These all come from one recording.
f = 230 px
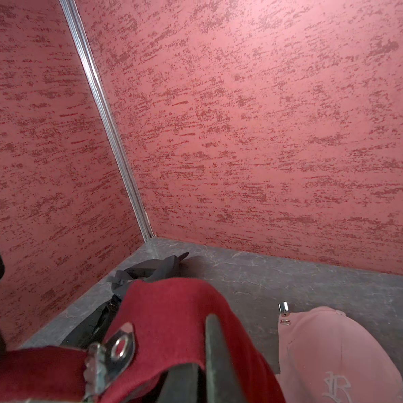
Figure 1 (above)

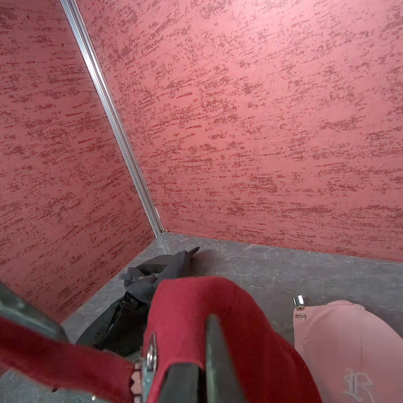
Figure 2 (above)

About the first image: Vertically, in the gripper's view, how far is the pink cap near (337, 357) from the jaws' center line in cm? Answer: 29.0 centimetres down
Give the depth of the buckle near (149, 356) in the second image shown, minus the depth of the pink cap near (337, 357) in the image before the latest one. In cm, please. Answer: -29.4 centimetres
